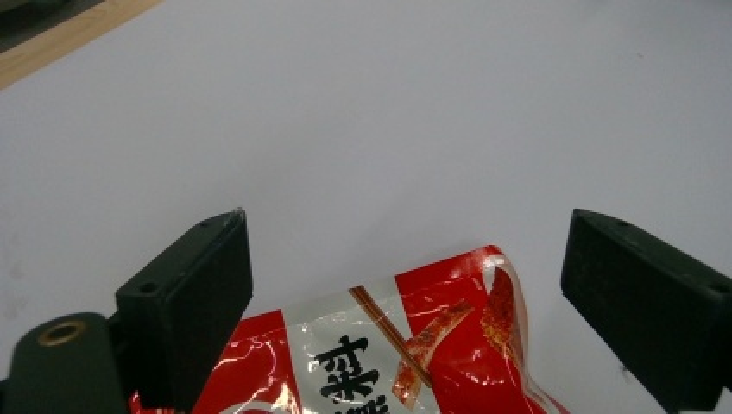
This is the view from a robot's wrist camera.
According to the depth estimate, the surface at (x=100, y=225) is 9 inches from the camera.
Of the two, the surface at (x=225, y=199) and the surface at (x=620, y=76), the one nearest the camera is the surface at (x=225, y=199).
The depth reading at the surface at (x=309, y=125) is 10 inches.
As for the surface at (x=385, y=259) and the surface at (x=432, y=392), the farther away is the surface at (x=385, y=259).
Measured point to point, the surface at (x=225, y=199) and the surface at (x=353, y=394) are 5 inches apart.
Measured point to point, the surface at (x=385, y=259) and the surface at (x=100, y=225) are 7 inches apart.
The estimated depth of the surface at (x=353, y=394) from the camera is 6 inches.
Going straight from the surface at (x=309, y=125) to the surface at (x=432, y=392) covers 7 inches.
